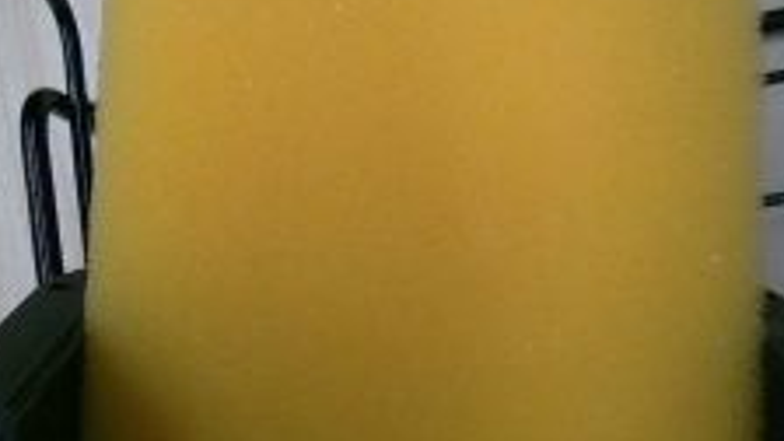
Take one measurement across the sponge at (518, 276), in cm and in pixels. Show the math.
Physical size ≈ 6.5 cm
Opposite edges: (89, 276), (757, 276)
Apparent size = 757 − 89 = 668 px
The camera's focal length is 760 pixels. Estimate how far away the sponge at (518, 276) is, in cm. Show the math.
Distance = focal length × physical size / apparent size = 760 × 6.5 / 668 = 7.4 cm
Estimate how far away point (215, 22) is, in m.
0.072
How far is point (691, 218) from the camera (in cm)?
7.1
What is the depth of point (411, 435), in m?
0.071
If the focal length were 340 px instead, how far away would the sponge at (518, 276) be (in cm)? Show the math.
Distance = focal length × physical size / apparent size = 340 × 6.5 / 668 = 3.3 cm
